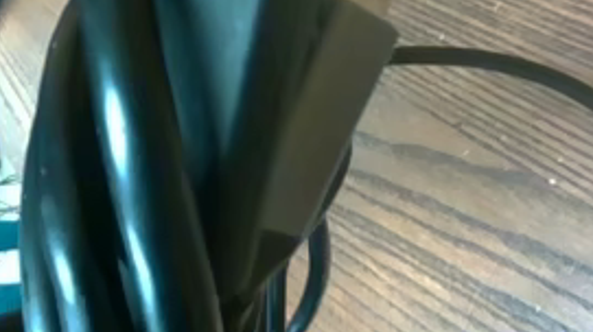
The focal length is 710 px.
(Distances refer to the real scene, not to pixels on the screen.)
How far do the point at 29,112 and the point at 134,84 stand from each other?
0.612 meters

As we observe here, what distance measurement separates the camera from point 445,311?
27.1cm

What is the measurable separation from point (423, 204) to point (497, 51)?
0.062m

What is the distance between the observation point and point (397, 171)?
28.4 centimetres

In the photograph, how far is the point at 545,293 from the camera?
0.240 metres

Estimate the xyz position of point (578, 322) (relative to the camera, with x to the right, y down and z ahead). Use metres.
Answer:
(0.084, 0.047, 0.232)

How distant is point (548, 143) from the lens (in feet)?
0.773

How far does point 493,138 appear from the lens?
0.251 meters

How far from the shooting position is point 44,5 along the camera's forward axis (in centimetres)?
58.5

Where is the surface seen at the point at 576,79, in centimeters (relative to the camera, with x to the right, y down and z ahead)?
(8.2, -2.6, 22.8)

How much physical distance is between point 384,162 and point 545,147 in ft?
0.225

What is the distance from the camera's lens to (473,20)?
0.253 metres

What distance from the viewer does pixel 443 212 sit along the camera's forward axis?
268mm

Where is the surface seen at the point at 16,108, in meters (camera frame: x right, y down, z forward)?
(-0.275, -0.057, 0.664)

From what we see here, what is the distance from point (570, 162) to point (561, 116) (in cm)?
1.4

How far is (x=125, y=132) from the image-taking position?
69 millimetres

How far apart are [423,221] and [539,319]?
0.053 metres
